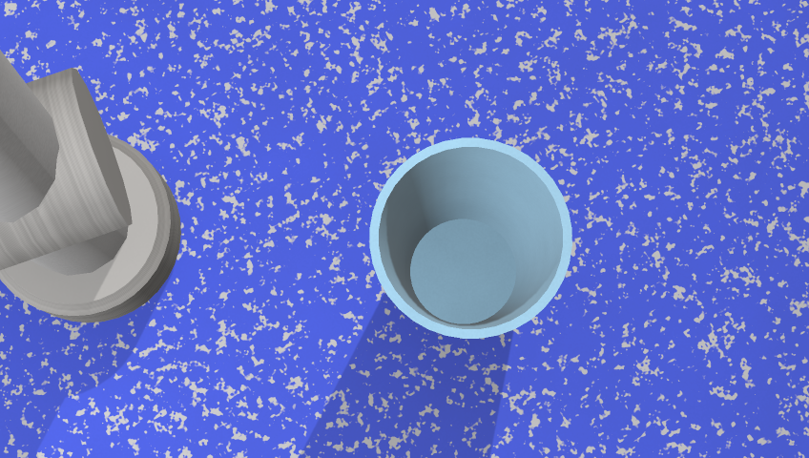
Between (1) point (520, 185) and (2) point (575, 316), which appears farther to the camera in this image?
(2) point (575, 316)

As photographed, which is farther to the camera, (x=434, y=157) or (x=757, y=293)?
(x=757, y=293)

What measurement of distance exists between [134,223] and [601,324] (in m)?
0.179

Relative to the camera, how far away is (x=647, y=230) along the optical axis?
0.632m

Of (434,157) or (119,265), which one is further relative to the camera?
(119,265)

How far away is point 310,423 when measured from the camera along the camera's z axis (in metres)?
0.623

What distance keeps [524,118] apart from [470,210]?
0.155 ft

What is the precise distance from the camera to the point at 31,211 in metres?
0.489

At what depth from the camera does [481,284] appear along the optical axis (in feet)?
2.053

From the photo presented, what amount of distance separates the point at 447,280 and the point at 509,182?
7.2 cm

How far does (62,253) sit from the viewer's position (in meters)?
0.546

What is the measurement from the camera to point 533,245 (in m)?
0.587

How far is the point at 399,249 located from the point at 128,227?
0.324ft

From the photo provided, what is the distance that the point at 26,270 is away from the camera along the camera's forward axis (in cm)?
59.7

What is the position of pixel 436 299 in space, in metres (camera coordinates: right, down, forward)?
(0.012, 0.027, 0.625)

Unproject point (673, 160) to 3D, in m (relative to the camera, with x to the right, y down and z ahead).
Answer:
(0.103, -0.026, 0.636)

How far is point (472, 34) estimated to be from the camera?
0.644 meters
